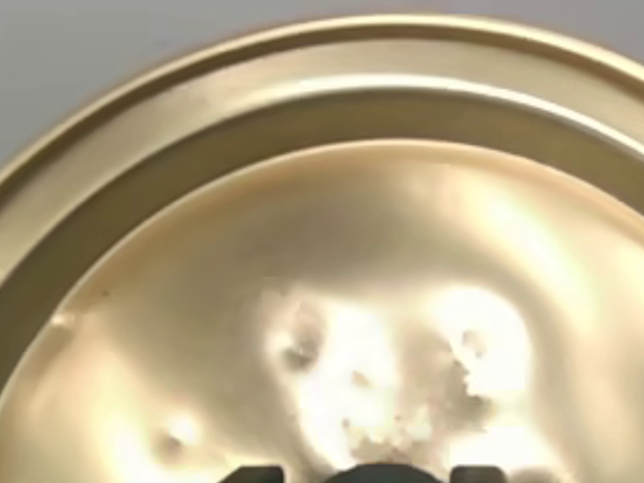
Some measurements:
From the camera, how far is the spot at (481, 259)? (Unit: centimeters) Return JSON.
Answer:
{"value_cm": 14.2}
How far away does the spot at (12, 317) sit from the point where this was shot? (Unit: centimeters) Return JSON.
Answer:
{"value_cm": 15.1}
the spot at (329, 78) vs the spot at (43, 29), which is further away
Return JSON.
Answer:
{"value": "spot at (43, 29)"}
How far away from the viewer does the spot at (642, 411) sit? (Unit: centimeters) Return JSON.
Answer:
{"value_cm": 13.1}
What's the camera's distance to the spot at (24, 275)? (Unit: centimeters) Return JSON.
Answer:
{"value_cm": 15.0}
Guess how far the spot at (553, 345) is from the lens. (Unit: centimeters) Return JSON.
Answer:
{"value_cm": 13.7}
